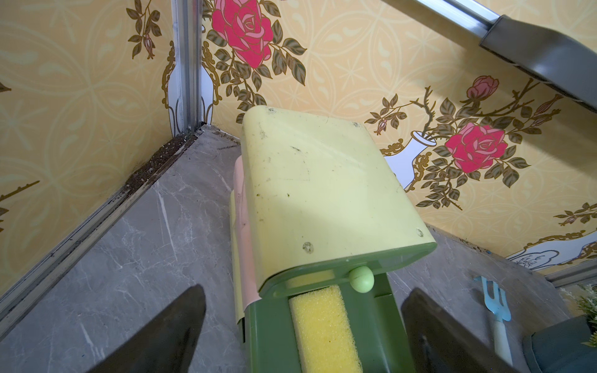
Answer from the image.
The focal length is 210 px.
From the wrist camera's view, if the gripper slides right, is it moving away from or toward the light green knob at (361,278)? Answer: toward
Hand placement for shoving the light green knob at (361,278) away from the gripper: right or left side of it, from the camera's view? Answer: left
